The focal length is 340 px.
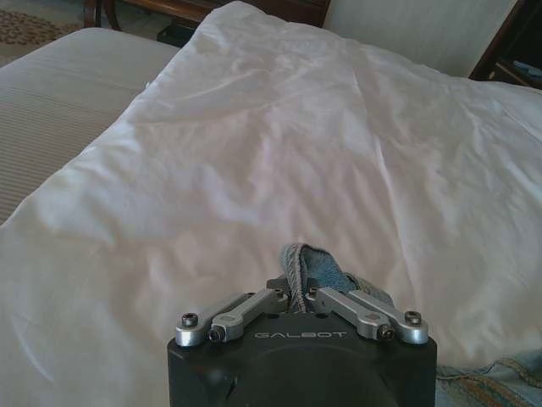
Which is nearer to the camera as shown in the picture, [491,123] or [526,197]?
[526,197]

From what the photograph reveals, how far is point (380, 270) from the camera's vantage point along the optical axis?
414mm

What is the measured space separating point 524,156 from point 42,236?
1.018 metres

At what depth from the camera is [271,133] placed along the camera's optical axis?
22.77 inches

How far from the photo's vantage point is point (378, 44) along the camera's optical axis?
3.022 m

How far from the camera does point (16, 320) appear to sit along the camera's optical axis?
0.243 metres

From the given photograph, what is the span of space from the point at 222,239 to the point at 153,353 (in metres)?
0.148

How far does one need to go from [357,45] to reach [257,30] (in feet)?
1.332

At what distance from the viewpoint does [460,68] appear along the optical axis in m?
3.163

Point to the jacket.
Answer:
(313, 267)

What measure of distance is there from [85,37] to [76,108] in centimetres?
47.1

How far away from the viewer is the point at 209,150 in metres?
0.485

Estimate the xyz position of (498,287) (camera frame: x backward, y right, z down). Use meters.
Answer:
(-0.441, 0.302, 0.107)

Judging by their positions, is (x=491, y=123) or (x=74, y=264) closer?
(x=74, y=264)

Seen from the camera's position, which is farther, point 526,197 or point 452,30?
point 452,30

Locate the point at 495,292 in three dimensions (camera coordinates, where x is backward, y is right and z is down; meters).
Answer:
(-0.433, 0.294, 0.111)

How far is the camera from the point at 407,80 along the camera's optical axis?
41.69 inches

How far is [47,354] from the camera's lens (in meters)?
0.235
